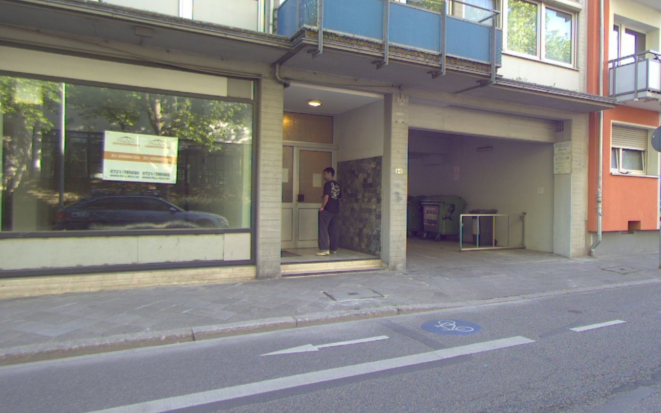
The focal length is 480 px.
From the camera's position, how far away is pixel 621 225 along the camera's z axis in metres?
12.1

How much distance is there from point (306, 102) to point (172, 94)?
10.9ft

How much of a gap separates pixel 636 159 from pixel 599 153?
2.42 metres

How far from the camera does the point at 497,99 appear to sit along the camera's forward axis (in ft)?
34.2

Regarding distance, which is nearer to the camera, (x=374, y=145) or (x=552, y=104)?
(x=374, y=145)

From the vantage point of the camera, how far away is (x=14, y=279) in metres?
7.16

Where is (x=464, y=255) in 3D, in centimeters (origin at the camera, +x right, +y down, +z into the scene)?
(309, 109, 1080)

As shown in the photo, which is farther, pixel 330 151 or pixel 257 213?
pixel 330 151

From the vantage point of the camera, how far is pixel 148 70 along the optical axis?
7.70 meters

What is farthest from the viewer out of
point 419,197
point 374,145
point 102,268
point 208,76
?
point 419,197

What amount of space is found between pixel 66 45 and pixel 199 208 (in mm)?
6478

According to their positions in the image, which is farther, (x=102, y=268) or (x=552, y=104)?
(x=552, y=104)

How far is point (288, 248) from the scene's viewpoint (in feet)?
36.7

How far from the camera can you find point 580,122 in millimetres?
11547

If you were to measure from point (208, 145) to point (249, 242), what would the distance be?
4423 millimetres

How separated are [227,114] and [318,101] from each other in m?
1.96

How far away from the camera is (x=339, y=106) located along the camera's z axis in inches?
437

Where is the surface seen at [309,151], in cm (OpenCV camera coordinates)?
(-46, -124, 1141)

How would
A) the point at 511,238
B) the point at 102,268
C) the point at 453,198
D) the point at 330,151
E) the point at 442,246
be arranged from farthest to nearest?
the point at 453,198 > the point at 511,238 > the point at 442,246 > the point at 330,151 > the point at 102,268

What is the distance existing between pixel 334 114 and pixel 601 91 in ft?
22.7

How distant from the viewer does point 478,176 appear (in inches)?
582

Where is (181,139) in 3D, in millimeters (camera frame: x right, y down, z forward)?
(-4428, -1958, 15099)

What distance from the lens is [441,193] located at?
48.9ft
